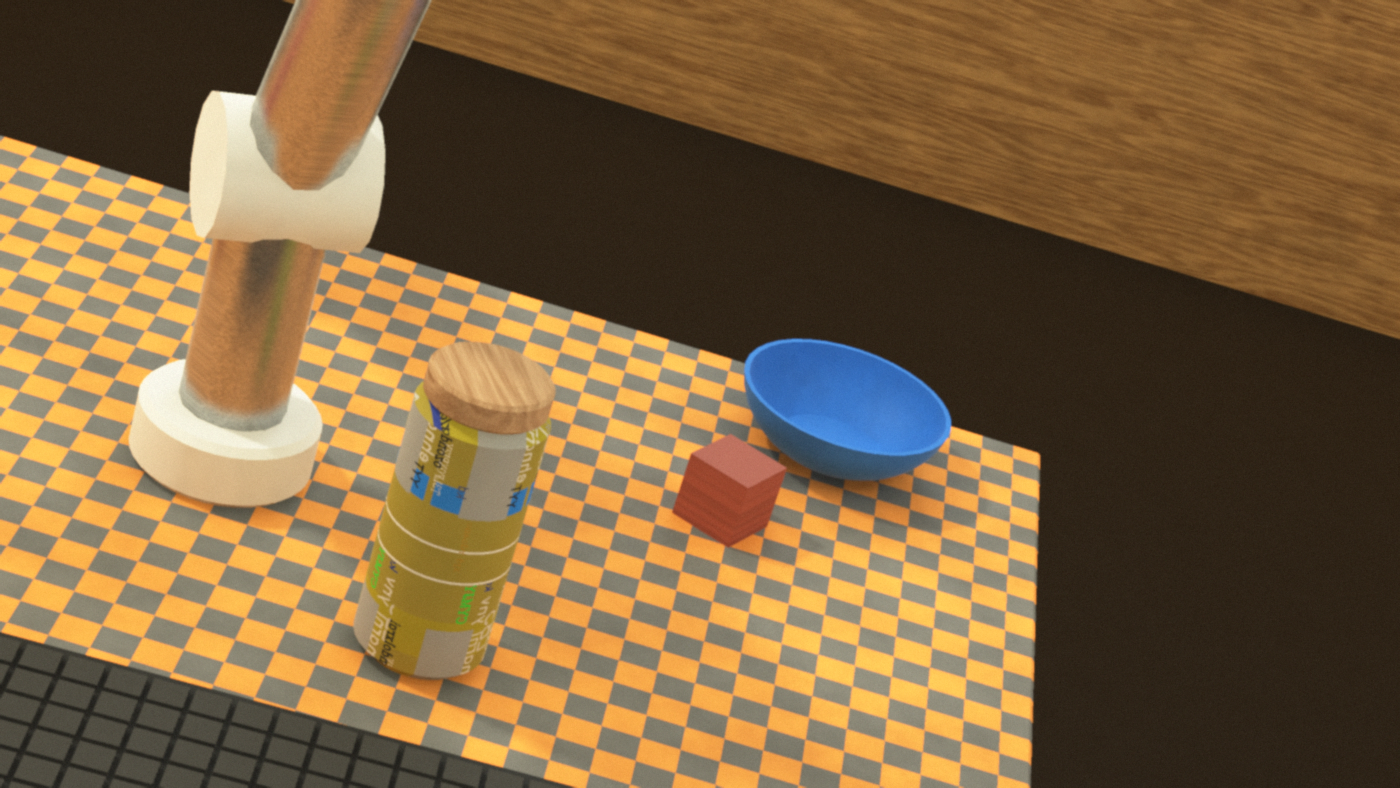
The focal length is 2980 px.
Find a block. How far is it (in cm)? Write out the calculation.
Position in the image: (729, 490)
Opposite edges: (703, 532), (754, 448)
Size in the image = sqrt((754 - 703)^2 + (532 - 448)^2) = 98 px
Actual size: about 5.3 cm
Depth = focal length * actual size / size in the image = 2980 * 5.3 / 98 = 161.2 cm
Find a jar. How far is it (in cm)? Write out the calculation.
Position in the image: (454, 510)
Opposite edges: (407, 675), (501, 346)
Size in the image = sqrt((501 - 407)^2 + (675 - 346)^2) = 342 px
Actual size: about 16.0 cm
Depth = focal length * actual size / size in the image = 2980 * 16.0 / 342 = 139.4 cm
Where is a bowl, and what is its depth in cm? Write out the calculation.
Position in the image: (843, 409)
Opposite edges: (744, 379), (941, 445)
Size in the image = sqrt((941 - 744)^2 + (445 - 379)^2) = 208 px
Actual size: about 11.7 cm
Depth = focal length * actual size / size in the image = 2980 * 11.7 / 208 = 167.6 cm
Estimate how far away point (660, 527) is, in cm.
157.0
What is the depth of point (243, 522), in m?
1.465
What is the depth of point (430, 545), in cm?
135.0
